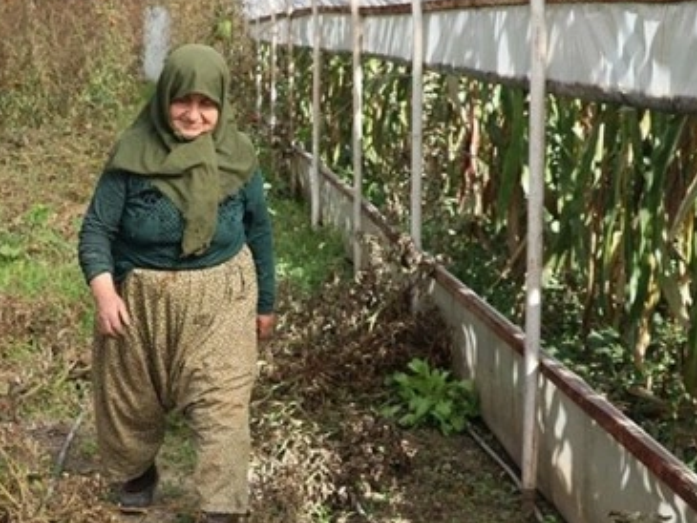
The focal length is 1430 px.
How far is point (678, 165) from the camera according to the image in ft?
16.4

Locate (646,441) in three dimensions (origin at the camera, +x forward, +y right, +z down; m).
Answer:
(3.76, 0.77, 0.47)

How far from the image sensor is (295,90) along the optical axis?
12.6 meters

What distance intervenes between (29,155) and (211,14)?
440 cm

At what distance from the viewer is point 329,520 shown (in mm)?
4510

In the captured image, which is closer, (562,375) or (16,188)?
(562,375)

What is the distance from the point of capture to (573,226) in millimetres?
5545

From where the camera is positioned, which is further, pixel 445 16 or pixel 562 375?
pixel 445 16

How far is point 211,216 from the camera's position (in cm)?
405

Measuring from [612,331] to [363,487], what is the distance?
5.04ft

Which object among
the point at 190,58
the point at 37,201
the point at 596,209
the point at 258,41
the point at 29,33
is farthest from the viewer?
the point at 258,41

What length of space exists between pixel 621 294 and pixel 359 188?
289 centimetres

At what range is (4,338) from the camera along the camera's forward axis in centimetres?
633

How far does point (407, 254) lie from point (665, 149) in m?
2.07

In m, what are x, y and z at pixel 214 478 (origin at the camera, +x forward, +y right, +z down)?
(4.07, -0.38, 0.62)

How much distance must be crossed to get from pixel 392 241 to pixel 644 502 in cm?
351

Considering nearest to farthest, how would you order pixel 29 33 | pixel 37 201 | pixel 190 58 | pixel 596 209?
1. pixel 190 58
2. pixel 596 209
3. pixel 37 201
4. pixel 29 33

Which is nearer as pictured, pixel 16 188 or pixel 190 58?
pixel 190 58

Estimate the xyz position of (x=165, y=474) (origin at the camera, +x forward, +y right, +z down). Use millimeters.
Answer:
(4920, -636, 741)

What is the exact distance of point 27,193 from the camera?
1059cm

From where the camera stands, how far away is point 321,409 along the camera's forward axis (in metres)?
5.47

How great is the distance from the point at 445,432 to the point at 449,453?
205 millimetres

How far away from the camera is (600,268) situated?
5629 mm
